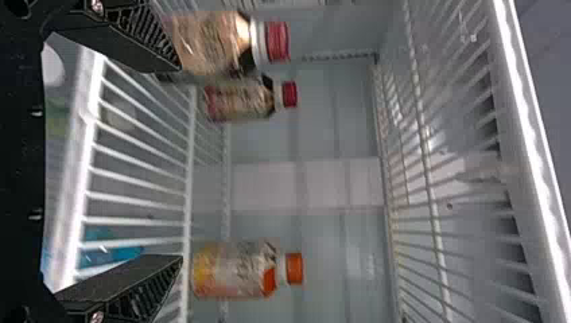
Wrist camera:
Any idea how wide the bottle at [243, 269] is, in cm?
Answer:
6.2cm
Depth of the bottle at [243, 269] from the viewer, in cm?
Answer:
32.5cm
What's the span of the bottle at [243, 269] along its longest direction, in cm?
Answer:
12.7cm
